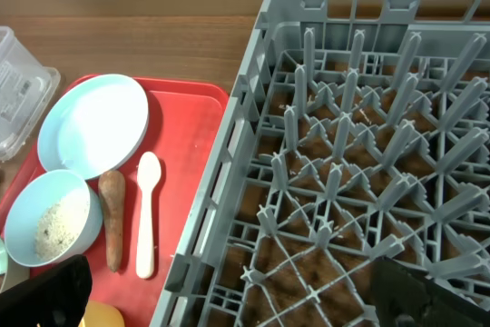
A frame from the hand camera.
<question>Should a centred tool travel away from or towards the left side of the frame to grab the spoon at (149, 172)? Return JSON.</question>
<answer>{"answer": "towards"}</answer>
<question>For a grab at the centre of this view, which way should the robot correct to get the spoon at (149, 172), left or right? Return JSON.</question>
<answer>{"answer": "left"}</answer>
